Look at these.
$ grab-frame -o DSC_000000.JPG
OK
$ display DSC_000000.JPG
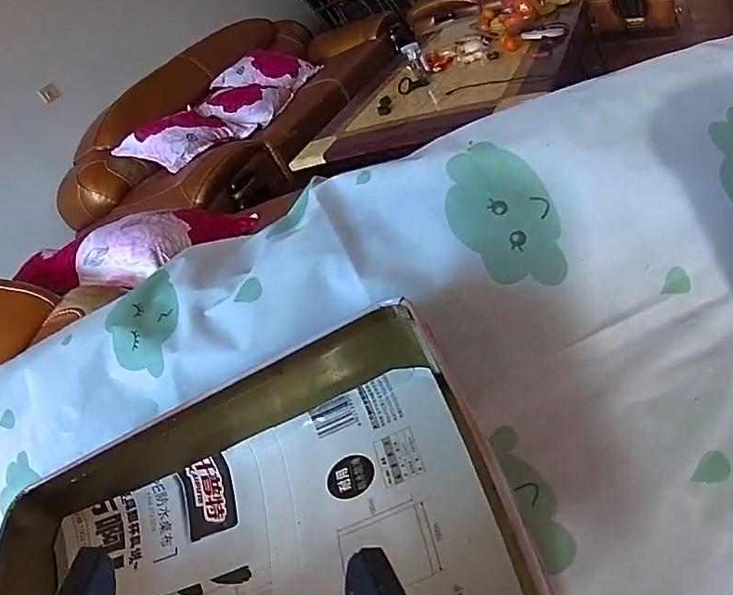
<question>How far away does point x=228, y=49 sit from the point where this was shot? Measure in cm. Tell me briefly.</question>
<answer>The range from the camera to point x=228, y=49 is 305.0 centimeters.</answer>
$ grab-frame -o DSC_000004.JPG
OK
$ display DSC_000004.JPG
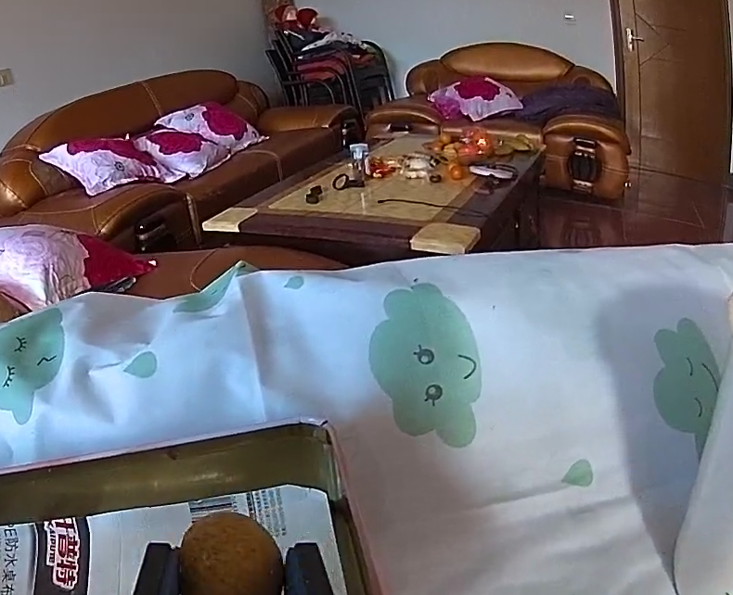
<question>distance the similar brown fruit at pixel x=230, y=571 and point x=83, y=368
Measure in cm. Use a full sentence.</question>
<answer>The straight-line distance between the similar brown fruit at pixel x=230, y=571 and point x=83, y=368 is 14.9 centimeters.</answer>
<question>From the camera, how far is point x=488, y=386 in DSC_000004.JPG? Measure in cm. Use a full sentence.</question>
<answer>Seen from the camera, point x=488, y=386 in DSC_000004.JPG lies at a depth of 22.2 centimeters.</answer>
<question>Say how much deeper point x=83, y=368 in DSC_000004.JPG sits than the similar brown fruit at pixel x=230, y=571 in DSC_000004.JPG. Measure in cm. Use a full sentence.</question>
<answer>Along the optical axis, point x=83, y=368 in DSC_000004.JPG is offset behind the similar brown fruit at pixel x=230, y=571 in DSC_000004.JPG by 11.4 centimeters.</answer>
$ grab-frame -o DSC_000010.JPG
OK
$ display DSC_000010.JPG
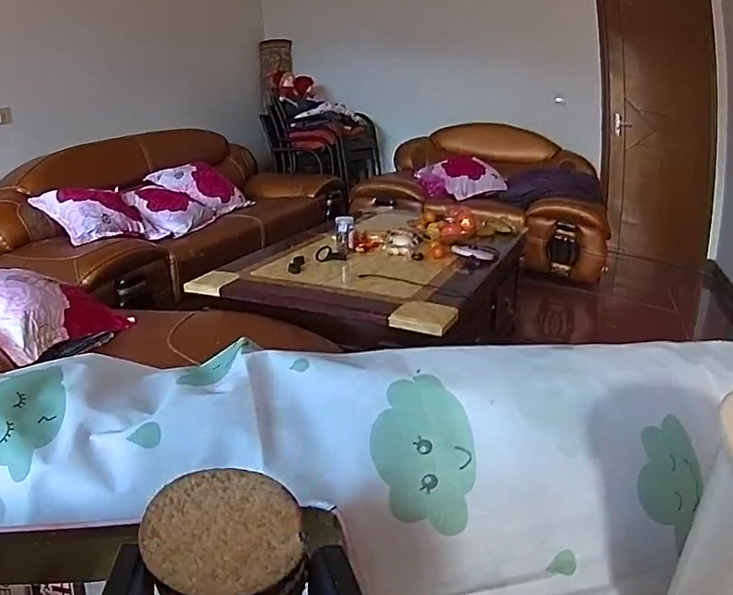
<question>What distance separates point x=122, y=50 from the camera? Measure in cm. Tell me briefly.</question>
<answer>The photo places point x=122, y=50 at a depth of 301.0 centimeters.</answer>
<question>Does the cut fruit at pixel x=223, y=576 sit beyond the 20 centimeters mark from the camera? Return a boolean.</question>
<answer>False</answer>
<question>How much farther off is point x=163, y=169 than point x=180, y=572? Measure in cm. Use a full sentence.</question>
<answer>Compared with point x=180, y=572, point x=163, y=169 is farther from the lens by 290.4 centimeters.</answer>
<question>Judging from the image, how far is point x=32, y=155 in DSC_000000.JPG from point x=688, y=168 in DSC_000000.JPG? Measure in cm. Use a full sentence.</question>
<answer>From point x=32, y=155 in DSC_000000.JPG to point x=688, y=168 in DSC_000000.JPG it is 279.3 centimeters.</answer>
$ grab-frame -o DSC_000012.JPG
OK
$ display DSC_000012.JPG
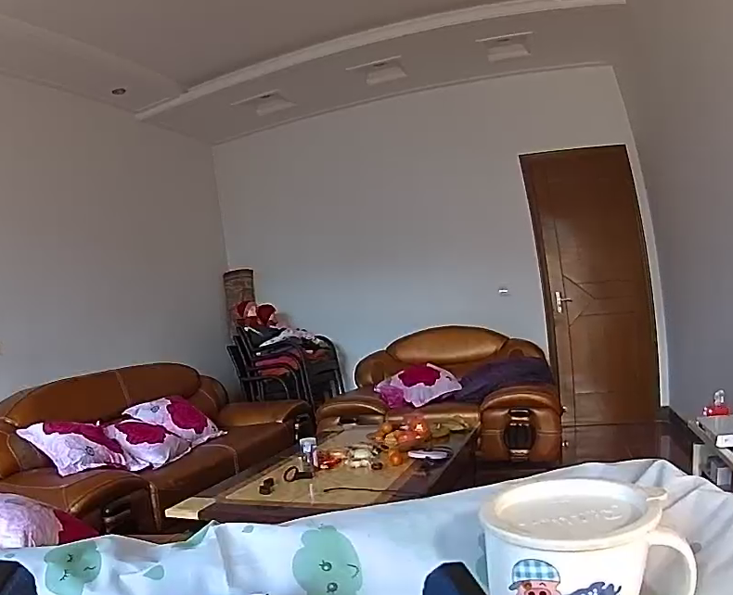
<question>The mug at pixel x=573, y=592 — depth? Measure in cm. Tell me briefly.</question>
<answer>The depth of the mug at pixel x=573, y=592 is 22.3 centimeters.</answer>
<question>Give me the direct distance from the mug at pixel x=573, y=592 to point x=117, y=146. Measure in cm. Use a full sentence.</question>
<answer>Measured in 3D, the distance from the mug at pixel x=573, y=592 to point x=117, y=146 is 426.4 centimeters.</answer>
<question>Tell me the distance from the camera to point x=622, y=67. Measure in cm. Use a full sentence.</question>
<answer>Relative to the camera, point x=622, y=67 sits at a depth of 396.4 centimeters.</answer>
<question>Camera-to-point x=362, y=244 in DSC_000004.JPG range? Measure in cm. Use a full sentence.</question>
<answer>From where the picture was taken, point x=362, y=244 in DSC_000004.JPG is about 144.4 centimeters away.</answer>
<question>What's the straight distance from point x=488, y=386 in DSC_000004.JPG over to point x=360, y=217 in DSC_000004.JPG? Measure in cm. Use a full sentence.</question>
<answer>The distance of point x=488, y=386 in DSC_000004.JPG from point x=360, y=217 in DSC_000004.JPG is about 133.9 centimeters.</answer>
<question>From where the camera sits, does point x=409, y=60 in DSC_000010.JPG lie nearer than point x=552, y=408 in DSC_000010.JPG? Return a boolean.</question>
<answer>False</answer>
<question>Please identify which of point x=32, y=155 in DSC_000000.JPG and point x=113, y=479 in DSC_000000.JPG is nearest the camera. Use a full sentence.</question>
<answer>For point x=32, y=155 in DSC_000000.JPG versus point x=113, y=479 in DSC_000000.JPG, closer to the camera is point x=113, y=479 in DSC_000000.JPG.</answer>
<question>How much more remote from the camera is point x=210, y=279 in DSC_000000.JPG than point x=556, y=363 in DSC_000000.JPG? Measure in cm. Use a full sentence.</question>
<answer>Depth-wise, point x=210, y=279 in DSC_000000.JPG exceeds point x=556, y=363 in DSC_000000.JPG by 5.9 centimeters.</answer>
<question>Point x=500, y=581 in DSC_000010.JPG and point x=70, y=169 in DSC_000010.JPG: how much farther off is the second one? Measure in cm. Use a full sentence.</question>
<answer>Measured from the camera, point x=70, y=169 in DSC_000010.JPG sits behind point x=500, y=581 in DSC_000010.JPG by 228.3 centimeters.</answer>
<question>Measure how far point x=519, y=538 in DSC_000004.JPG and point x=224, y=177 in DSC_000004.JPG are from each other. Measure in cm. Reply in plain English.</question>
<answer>Straight-line distance, point x=519, y=538 in DSC_000004.JPG to point x=224, y=177 in DSC_000004.JPG: 241.2 centimeters.</answer>
